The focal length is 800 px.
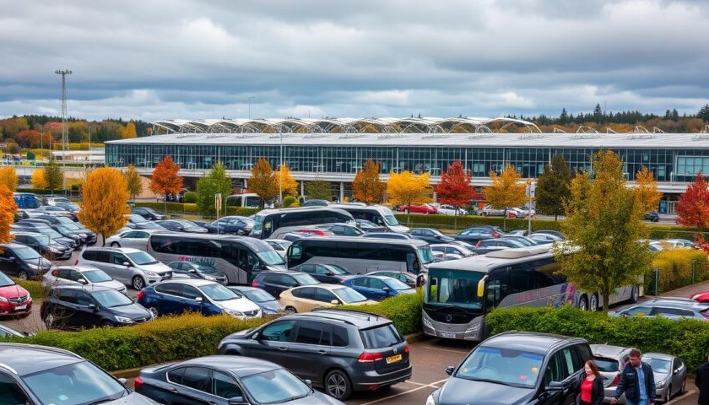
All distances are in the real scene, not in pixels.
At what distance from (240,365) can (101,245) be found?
3611 centimetres

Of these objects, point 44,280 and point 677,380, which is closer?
point 677,380

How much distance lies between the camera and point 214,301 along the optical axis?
23.5 metres

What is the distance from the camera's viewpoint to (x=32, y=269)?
32.9 meters

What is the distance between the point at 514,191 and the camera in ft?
216

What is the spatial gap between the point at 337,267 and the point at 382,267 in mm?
2746

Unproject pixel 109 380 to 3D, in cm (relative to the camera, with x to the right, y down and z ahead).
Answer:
(-349, 253, 1127)

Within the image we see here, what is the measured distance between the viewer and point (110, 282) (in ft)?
92.0

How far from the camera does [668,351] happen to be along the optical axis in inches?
719

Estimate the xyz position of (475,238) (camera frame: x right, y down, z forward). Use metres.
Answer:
(7.58, 2.25, 49.85)

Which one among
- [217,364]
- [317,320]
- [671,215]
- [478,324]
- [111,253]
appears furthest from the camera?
[671,215]

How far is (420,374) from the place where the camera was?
18.5 metres

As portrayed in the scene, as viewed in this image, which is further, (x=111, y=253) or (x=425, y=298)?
(x=111, y=253)

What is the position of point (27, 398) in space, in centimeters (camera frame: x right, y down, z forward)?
(-418, 251, 1010)

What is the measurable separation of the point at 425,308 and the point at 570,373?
9269 mm

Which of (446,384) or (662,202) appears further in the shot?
(662,202)

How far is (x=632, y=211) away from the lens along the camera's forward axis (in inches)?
894

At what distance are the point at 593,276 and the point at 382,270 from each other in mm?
13147

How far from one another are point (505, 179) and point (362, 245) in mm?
32551

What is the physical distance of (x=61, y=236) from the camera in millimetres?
44870

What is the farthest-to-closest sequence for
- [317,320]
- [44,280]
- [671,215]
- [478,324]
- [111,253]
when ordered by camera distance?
1. [671,215]
2. [111,253]
3. [44,280]
4. [478,324]
5. [317,320]

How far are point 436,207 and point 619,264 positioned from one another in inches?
2199

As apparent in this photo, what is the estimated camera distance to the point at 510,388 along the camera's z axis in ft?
41.5
